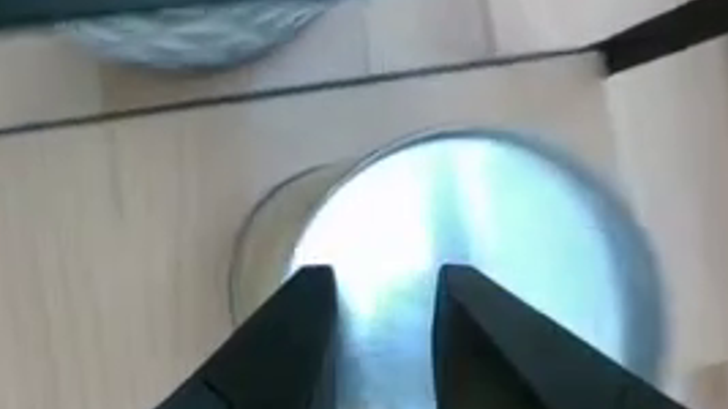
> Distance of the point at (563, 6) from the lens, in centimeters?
30.9cm.
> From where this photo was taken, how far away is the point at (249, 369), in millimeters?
77mm.
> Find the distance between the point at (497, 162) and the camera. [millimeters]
147mm.
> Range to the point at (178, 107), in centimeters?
23.6cm.
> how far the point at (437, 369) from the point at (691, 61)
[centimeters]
25.3cm.
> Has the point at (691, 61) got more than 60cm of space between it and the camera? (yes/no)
No.
